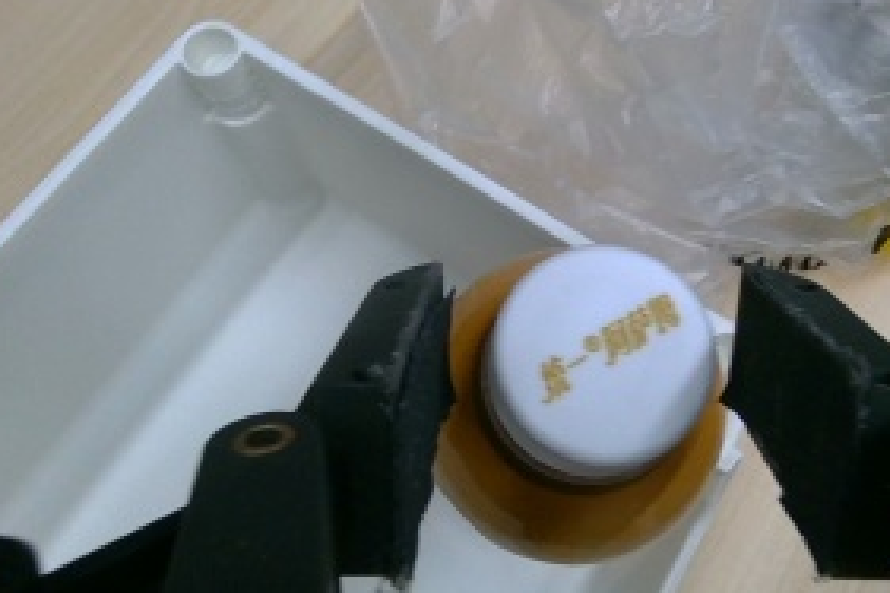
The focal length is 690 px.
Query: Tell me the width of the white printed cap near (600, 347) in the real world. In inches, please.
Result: Probably around 1 in.
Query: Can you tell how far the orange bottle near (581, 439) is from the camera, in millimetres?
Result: Roughly 82 mm from the viewpoint.
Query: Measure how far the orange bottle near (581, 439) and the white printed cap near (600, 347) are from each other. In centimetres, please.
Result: Estimated: 1 cm.
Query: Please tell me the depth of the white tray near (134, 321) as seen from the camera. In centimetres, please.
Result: About 24 cm from the camera.
